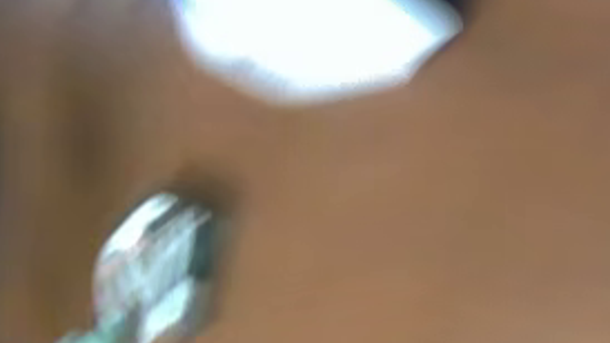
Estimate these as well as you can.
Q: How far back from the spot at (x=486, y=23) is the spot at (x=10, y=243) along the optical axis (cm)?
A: 29.7
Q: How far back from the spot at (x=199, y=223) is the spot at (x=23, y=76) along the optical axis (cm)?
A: 20.4
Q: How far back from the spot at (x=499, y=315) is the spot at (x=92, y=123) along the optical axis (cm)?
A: 24.6
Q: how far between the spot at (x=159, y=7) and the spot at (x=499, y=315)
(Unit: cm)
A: 28.8
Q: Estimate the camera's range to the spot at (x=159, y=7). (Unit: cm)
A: 44.2
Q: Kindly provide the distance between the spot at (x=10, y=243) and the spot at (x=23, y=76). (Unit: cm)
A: 12.5
